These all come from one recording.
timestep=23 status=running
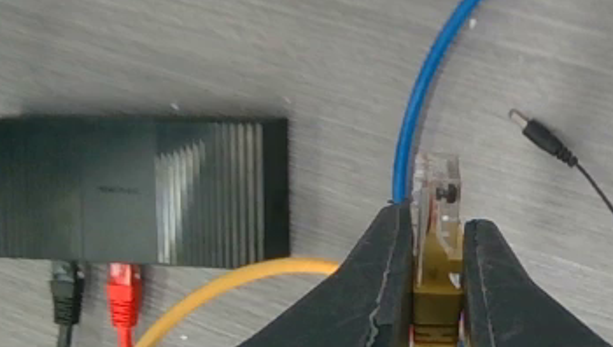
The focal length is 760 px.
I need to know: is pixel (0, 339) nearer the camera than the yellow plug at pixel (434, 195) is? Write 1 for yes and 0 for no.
0
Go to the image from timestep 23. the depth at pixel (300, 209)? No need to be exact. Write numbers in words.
Thirty-six centimetres
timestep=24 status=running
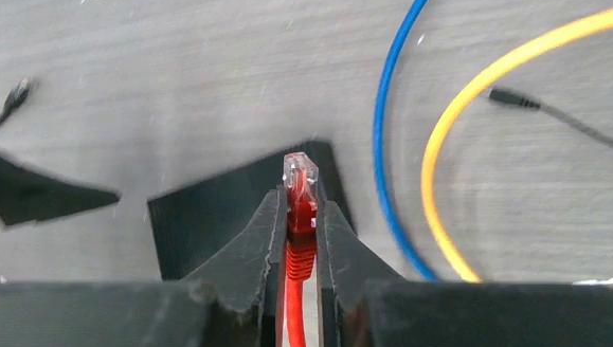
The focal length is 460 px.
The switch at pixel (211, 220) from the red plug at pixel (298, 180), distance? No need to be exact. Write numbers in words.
Eighteen centimetres
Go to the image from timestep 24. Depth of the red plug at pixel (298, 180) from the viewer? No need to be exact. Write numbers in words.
Fourteen centimetres
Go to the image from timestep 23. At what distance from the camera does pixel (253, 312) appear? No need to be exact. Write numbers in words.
Thirty-seven centimetres
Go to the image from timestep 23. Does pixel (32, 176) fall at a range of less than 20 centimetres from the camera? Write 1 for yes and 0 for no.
0
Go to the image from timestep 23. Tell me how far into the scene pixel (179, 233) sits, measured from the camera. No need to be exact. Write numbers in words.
Thirty-five centimetres
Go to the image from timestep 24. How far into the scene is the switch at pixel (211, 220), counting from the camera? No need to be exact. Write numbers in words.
Thirty-one centimetres
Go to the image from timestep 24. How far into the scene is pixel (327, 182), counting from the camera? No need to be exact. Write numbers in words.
Thirty centimetres
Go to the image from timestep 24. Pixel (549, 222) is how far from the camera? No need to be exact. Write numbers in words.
Twenty-four centimetres
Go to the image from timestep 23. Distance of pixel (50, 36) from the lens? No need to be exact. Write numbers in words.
Thirty-nine centimetres
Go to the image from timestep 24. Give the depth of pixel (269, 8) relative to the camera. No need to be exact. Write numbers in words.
Thirty-two centimetres
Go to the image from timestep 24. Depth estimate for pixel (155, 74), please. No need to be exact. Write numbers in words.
Thirty-seven centimetres
